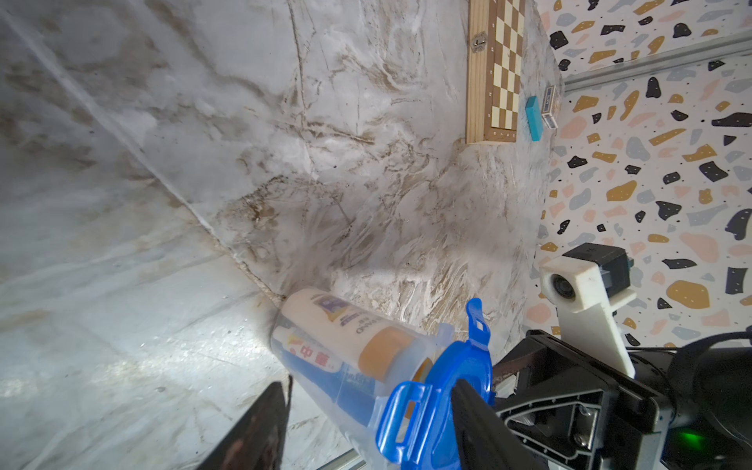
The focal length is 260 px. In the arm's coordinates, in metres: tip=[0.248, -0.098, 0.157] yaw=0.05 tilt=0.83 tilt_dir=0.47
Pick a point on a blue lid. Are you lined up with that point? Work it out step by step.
Blue lid: at (427, 449)
Going straight down, the gripper lands at: (234, 293)
Offset right in the picture ~ 0.039 m
Offset up in the picture ~ -0.051 m
Picture right, in the arm's axes = (cos(yaw), sin(yaw)) = (cos(0.05), sin(0.05)) = (0.999, 0.050)
Picture up, in the arm's axes = (-sin(yaw), cos(yaw)) = (-0.050, 0.999)
Move = offset right * picture right + offset up * picture up = 0.039 * (0.999, 0.050) + (-0.051) * (-0.050, 0.999) = (0.042, -0.049) m
Target = tip + move = (0.248, -0.098) + (0.042, -0.049) = (0.290, -0.147) m
Distance to move = sqrt(0.042**2 + (-0.049)**2) = 0.065 m
Lined up (within 0.02 m)? 0.065 >= 0.02, so no
